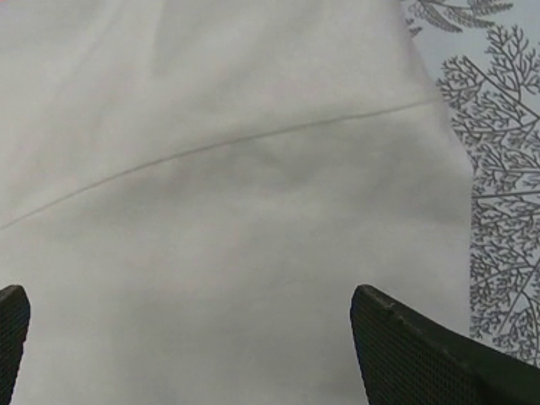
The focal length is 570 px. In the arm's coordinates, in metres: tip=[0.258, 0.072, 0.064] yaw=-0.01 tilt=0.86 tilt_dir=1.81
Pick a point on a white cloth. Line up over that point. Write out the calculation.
White cloth: at (187, 137)
Where the gripper would land: (232, 273)
Error right in the image ≈ -0.016 m
Error up in the image ≈ 0.048 m
Image right, in the arm's axes = (cos(yaw), sin(yaw)) = (cos(-0.01), sin(-0.01)) = (1.000, -0.010)
Image up, in the arm's axes = (-sin(yaw), cos(yaw)) = (0.010, 1.000)
Move = error right × image right + error up × image up = -0.016 × (1.000, -0.010) + 0.048 × (0.010, 1.000) = (-0.016, 0.048) m
New position = tip + move = (0.258, 0.072) + (-0.016, 0.048) = (0.242, 0.120) m
Distance to move = √((-0.016)² + 0.048²) = 0.051 m
Lined up before moving (within 0.02 m)? 0.051 ≥ 0.02, so no
